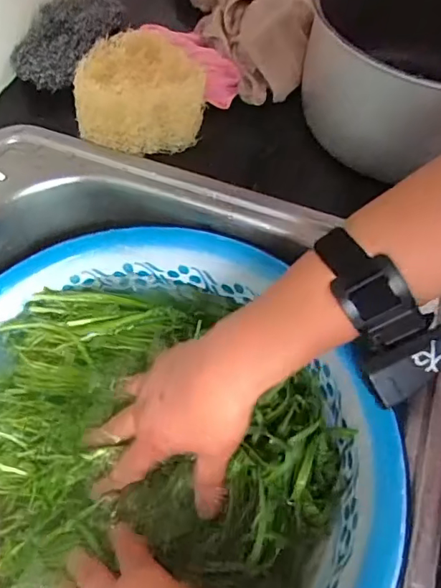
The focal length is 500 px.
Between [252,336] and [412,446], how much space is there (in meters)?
0.116

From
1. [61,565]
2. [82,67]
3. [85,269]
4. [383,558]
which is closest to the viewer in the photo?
[383,558]

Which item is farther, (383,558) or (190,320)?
(190,320)

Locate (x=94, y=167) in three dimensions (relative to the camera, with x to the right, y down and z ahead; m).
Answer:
(-0.108, -0.108, 0.415)

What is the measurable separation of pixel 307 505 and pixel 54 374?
0.731 feet

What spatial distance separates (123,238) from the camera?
425mm

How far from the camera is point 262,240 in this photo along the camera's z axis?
408 mm

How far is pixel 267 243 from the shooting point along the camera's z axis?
1.340 feet

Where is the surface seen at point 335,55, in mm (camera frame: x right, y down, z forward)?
(84, -178, 382)

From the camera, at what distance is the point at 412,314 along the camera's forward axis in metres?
0.307

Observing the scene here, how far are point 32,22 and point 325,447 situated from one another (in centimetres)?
45.4

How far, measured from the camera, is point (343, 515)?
0.347 meters

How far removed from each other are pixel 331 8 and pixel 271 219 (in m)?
0.243

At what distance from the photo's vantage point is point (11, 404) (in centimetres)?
39.6

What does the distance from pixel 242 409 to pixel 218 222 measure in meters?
0.162

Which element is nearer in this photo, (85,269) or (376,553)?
(376,553)

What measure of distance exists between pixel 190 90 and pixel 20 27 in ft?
0.637

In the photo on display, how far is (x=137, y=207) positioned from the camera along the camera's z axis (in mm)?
435

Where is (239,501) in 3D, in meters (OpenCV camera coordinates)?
(0.012, 0.149, 0.372)

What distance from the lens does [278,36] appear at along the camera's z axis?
1.474ft

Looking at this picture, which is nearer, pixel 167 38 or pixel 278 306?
pixel 278 306

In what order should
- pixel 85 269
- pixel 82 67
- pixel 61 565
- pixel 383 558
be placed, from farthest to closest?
1. pixel 85 269
2. pixel 82 67
3. pixel 61 565
4. pixel 383 558

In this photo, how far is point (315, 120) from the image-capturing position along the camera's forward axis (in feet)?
1.390
